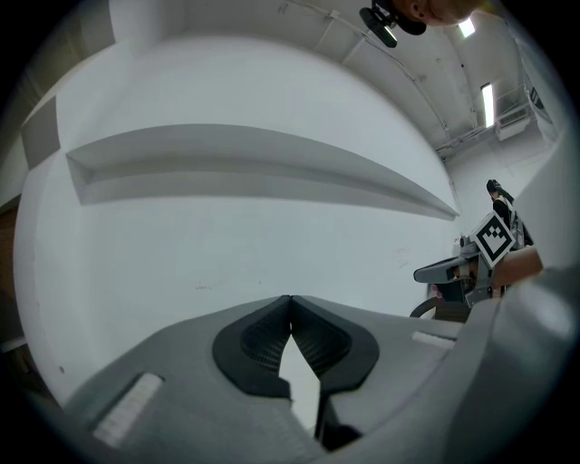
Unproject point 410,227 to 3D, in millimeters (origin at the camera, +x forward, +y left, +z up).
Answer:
(865, -935, 27)

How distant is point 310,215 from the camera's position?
1.759ft

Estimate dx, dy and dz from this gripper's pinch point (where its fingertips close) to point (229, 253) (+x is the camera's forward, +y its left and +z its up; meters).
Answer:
(0.296, 0.197, -0.018)

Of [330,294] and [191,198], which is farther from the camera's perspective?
[330,294]

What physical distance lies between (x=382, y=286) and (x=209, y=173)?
961 millimetres

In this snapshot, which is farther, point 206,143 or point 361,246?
point 361,246

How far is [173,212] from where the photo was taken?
0.359 metres

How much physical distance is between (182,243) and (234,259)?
6.74 inches

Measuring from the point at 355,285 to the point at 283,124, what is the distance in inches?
27.32

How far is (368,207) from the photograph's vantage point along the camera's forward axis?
687mm

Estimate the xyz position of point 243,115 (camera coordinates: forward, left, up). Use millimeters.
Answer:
(324, 139, 342)

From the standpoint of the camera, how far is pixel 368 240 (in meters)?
0.638

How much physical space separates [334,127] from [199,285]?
0.753 meters

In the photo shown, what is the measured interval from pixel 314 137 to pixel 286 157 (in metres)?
0.130

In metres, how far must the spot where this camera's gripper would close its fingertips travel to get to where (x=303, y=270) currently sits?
0.386

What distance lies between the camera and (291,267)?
46.9 cm

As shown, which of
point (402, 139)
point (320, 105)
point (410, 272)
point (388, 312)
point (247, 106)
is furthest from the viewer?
point (402, 139)

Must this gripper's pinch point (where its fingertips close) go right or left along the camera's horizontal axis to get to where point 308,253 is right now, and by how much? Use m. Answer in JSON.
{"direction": "right", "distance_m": 0.061}

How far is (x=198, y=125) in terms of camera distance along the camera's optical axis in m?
0.279

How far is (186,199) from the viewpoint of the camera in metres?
0.380

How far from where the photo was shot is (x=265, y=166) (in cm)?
50.2

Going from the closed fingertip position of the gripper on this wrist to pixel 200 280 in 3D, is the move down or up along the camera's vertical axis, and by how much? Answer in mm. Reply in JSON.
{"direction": "down", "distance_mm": 99}

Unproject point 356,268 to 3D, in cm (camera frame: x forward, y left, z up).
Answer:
(57.6, -30.4, -17.5)

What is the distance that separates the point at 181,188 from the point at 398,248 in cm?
115.1

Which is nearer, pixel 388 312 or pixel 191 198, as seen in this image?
pixel 191 198

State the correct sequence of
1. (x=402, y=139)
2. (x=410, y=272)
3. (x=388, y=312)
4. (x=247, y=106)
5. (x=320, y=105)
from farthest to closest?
(x=402, y=139)
(x=410, y=272)
(x=388, y=312)
(x=320, y=105)
(x=247, y=106)

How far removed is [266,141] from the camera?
0.394 metres
